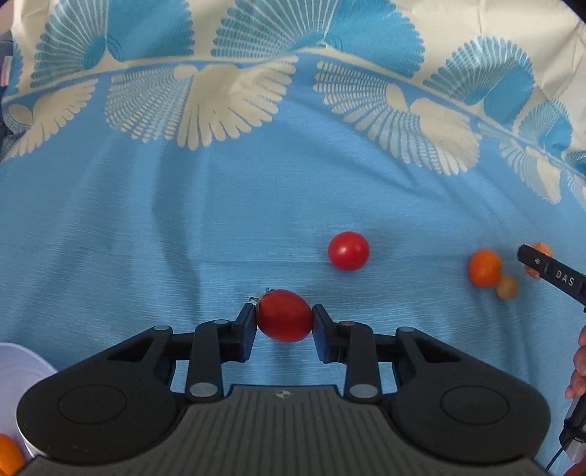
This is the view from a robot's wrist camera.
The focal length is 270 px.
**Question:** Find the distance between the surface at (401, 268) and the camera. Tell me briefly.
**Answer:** Roughly 8.1 inches from the viewpoint.

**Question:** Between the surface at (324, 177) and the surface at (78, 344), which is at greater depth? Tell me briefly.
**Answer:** Probably the surface at (324, 177).

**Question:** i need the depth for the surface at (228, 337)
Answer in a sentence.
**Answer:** It's about 4.0 inches away.

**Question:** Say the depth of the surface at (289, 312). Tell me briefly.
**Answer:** Roughly 5.4 inches.

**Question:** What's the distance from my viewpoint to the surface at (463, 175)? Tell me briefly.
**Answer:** 10.6 inches, roughly.

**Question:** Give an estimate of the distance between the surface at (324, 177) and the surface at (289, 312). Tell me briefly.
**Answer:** ~5.5 inches

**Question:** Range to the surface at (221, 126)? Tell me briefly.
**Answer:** 9.7 inches.

